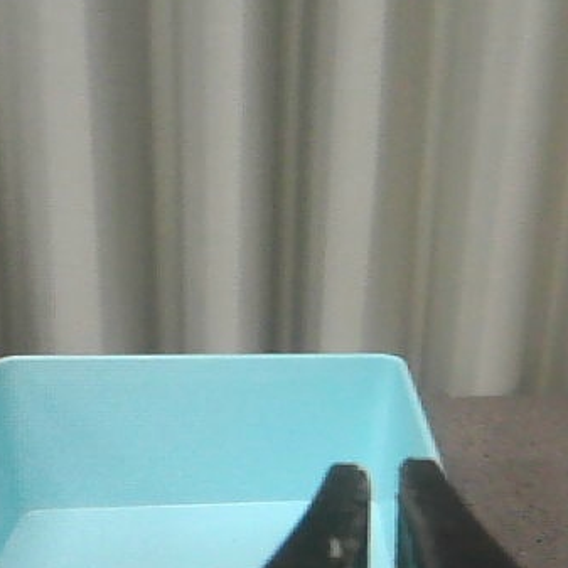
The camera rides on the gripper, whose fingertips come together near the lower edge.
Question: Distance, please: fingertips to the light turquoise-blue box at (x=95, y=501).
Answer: 438 millimeters

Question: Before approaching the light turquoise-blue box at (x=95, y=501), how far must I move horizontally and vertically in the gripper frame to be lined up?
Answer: left by 170 millimeters; down by 208 millimeters

